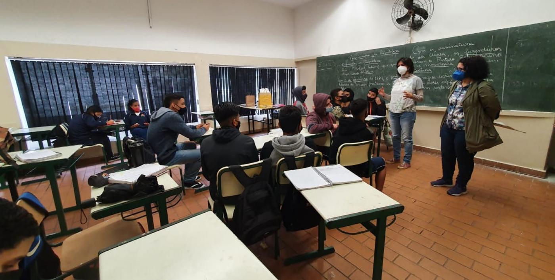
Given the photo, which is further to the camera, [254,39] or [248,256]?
[254,39]

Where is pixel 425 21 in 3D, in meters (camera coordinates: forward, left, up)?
(4.02, -2.42, 1.94)

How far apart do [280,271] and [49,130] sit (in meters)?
3.95

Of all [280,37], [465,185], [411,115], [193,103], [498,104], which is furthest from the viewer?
[280,37]

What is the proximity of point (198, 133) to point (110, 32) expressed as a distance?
10.5 feet

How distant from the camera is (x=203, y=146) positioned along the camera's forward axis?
1822mm

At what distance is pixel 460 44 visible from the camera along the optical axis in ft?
11.9

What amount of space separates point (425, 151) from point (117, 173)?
179 inches

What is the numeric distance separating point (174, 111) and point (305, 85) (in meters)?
4.52

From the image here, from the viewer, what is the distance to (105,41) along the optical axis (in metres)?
4.34

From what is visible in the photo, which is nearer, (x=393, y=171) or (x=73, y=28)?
(x=393, y=171)

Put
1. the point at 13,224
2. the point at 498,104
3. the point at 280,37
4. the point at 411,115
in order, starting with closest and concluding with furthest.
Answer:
the point at 13,224, the point at 498,104, the point at 411,115, the point at 280,37

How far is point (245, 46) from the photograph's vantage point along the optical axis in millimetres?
6086

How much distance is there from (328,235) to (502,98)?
3.26 m

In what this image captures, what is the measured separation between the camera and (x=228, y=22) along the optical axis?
5.71 meters

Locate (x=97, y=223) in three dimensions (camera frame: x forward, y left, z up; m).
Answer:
(2.41, 1.77, -0.82)

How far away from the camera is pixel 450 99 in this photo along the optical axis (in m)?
2.58

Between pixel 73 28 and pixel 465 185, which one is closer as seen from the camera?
pixel 465 185

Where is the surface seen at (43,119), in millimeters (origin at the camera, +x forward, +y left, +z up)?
(4039, 3842, 345)

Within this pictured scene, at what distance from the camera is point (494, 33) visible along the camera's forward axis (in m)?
3.29

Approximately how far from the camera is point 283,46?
6.71 metres

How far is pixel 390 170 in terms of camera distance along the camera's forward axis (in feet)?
11.5

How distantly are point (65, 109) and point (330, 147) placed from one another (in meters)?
4.45
